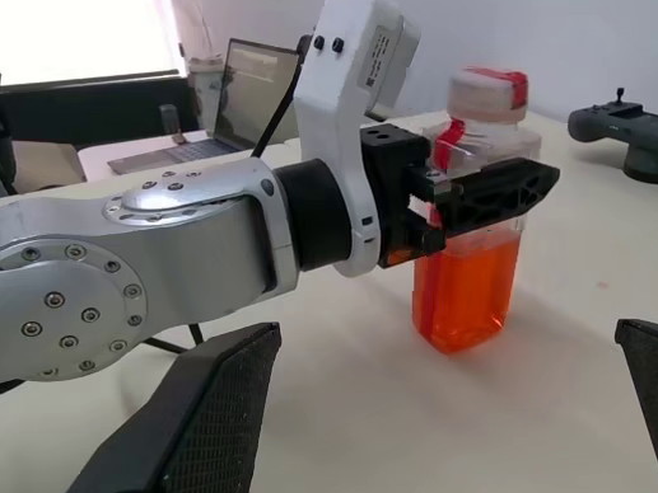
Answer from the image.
What's the end-to-end length of the cap @ 484,94? Answer in mm. Number only.
41
depth of the bottle
Answer in mm. Number only.
294
